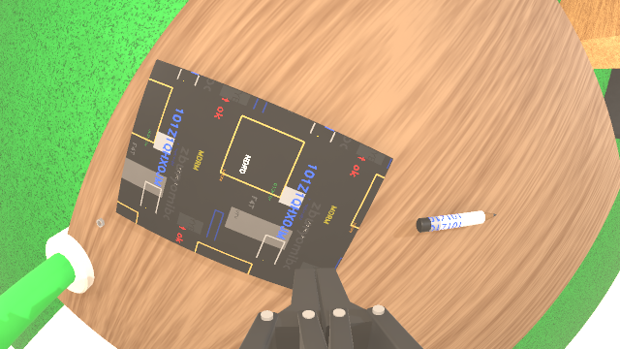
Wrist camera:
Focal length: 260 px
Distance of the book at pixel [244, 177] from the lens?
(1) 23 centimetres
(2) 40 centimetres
(1)
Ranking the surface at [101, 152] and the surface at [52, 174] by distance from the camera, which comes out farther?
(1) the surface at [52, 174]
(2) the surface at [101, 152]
(1)
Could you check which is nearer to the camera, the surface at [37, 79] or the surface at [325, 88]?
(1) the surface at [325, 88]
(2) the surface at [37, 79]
(1)
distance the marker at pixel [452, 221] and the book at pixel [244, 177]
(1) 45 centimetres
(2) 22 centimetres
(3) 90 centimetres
(2)
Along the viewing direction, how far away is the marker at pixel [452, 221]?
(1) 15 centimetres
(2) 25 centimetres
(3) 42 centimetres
(2)
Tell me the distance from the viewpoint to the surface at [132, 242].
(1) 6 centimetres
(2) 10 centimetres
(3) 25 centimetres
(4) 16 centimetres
(3)
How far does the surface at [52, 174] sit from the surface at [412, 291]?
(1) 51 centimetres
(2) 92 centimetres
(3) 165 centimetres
(3)
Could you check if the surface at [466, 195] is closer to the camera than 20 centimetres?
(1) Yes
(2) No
(2)
